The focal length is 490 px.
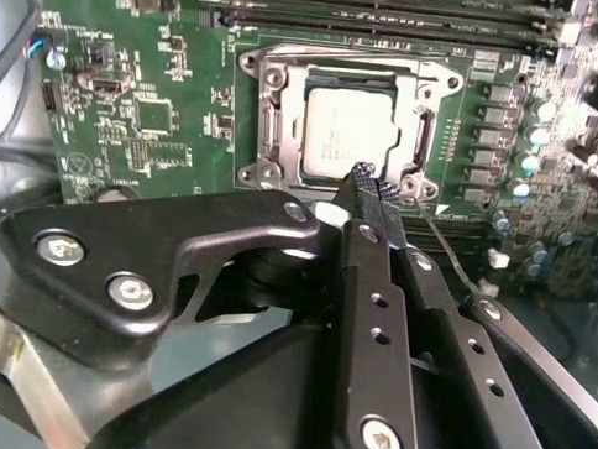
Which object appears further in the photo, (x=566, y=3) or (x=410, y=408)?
(x=566, y=3)

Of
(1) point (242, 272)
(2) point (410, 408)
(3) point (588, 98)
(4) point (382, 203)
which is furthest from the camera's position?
(3) point (588, 98)

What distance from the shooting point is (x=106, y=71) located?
0.224 meters

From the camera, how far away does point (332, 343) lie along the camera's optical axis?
0.081 m

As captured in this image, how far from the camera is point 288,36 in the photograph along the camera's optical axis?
0.218 metres

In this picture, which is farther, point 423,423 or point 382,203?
point 382,203

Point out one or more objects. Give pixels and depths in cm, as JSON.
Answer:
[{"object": "socket", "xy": [349, 125], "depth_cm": 22.9}]

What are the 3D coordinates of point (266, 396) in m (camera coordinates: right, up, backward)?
(-0.005, -0.024, -0.070)

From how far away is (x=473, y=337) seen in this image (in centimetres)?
9.4

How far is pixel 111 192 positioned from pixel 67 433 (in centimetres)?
20.3

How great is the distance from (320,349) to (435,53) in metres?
0.176

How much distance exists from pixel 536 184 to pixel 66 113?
0.237m

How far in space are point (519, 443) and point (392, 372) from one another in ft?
0.069

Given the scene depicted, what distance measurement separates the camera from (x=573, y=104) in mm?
227

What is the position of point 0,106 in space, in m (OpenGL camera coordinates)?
(-0.151, 0.060, -0.257)

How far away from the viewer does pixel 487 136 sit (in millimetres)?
230

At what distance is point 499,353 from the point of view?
0.103 meters

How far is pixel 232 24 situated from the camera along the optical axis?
0.701ft
